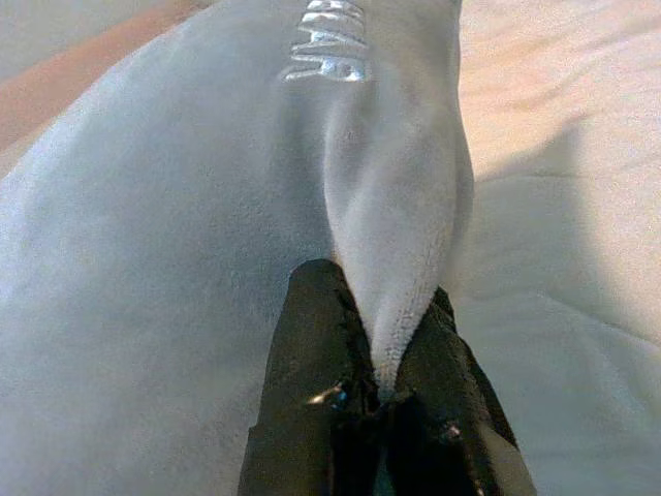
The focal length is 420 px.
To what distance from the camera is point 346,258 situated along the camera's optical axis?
8.1 centimetres

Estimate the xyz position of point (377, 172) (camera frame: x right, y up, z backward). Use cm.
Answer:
(1.0, 1.6, -9.1)

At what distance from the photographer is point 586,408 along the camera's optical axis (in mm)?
202

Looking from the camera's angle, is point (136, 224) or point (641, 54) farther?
point (641, 54)

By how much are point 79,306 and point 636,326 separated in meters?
0.242

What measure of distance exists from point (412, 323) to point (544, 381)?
0.645 feet

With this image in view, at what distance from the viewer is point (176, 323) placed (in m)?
0.098

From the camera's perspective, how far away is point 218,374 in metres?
0.087

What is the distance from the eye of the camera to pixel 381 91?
111 mm

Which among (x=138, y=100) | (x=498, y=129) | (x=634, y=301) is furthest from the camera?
(x=498, y=129)

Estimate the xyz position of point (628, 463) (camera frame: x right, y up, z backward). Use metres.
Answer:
(0.127, -0.092, -0.179)

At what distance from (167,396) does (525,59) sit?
1.668 feet

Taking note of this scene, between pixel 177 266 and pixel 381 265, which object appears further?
pixel 177 266

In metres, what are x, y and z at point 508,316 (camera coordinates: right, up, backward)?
(0.113, -0.045, -0.266)

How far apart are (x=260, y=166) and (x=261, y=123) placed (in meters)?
0.017

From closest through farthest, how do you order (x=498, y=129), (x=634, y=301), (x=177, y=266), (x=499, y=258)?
(x=177, y=266) < (x=634, y=301) < (x=499, y=258) < (x=498, y=129)

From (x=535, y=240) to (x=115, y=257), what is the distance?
268 millimetres

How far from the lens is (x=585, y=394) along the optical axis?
20.7 cm

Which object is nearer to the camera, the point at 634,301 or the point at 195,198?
the point at 195,198

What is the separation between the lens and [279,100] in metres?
0.123

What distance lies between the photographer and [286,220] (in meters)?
0.101

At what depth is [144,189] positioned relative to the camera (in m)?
0.117

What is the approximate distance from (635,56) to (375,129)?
354mm
